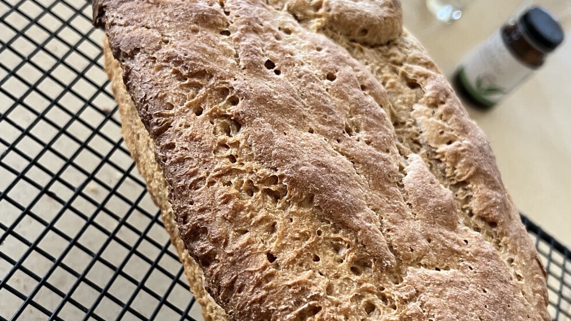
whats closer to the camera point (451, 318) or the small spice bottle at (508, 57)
It's point (451, 318).
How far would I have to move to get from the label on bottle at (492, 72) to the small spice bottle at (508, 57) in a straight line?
~2.1 centimeters
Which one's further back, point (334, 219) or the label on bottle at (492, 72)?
The label on bottle at (492, 72) sits farther back.
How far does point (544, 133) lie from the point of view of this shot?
That's 77.8 centimeters.
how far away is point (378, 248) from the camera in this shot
Maybe 44.1 centimeters.
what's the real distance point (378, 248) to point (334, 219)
Around 2.8 centimeters, point to point.
